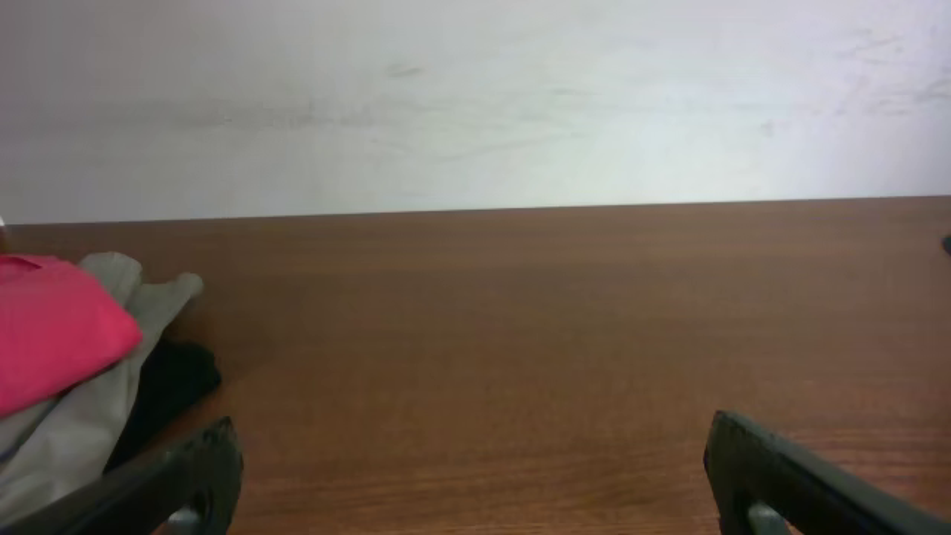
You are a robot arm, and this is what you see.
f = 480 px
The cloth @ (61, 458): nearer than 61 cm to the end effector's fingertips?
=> Yes.
